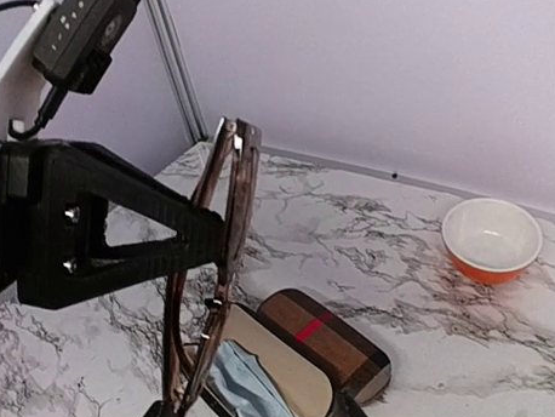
The distance separating the surface at (172, 24) and the surface at (538, 194) is roughly 0.703 m.
Along the camera's viewing axis, the surface at (464, 114) is 0.524 m out.
The surface at (538, 194) sits 0.514 m from the camera.
The surface at (486, 330) lies at roughly 0.390 m from the camera.
Seen from the camera, the surface at (550, 63) lies at a depth of 0.409 m.
As for the surface at (172, 24) and the surface at (293, 407), the farther away is the surface at (172, 24).
The depth of the surface at (535, 61) is 0.421 m.
